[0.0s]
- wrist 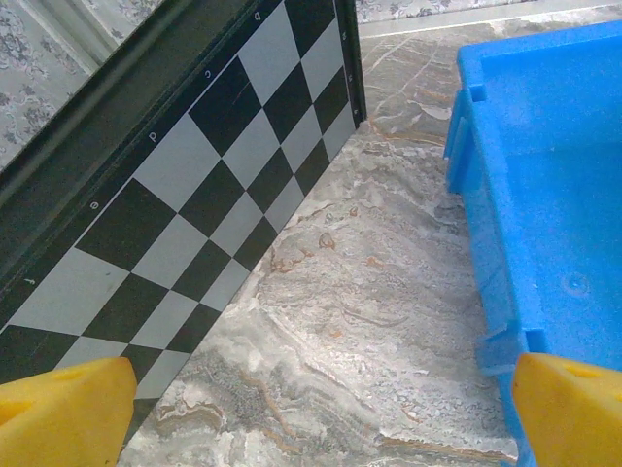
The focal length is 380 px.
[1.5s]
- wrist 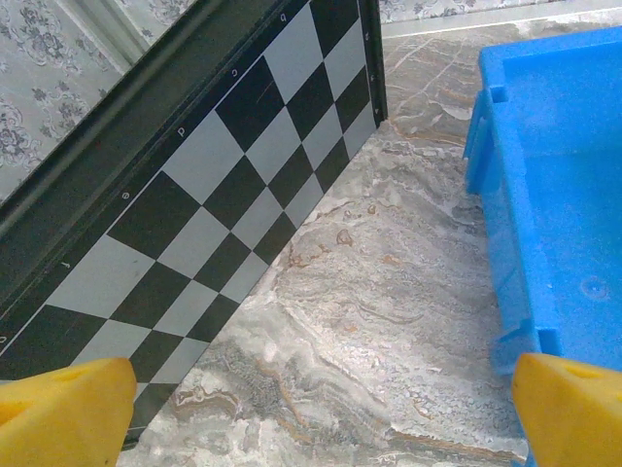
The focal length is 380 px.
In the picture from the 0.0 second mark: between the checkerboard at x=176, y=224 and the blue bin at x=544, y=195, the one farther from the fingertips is the blue bin.
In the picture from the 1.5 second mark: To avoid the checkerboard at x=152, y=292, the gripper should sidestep right.
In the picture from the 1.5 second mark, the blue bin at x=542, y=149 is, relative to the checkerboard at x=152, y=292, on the right.
